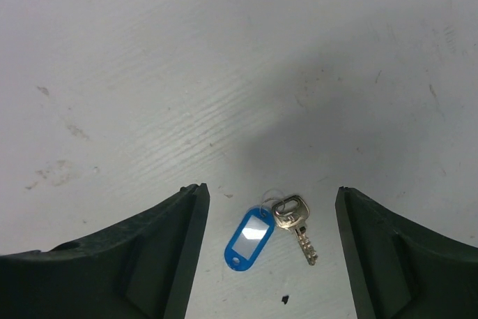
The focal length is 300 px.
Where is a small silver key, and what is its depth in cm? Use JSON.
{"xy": [290, 218], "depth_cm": 21.0}
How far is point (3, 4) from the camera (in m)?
0.189
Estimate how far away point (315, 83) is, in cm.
19.8
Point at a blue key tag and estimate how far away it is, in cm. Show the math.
Pixel: (253, 232)
Opposite edges: (232, 268), (268, 208)
Apparent span = √((268 - 232)² + (268 - 208)²) = 70 px
True span ≈ 5.1 cm
Distance from the camera = focal length · true span / apparent span = 300 · 5.1 / 70 = 21.9 cm
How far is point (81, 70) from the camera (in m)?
0.195
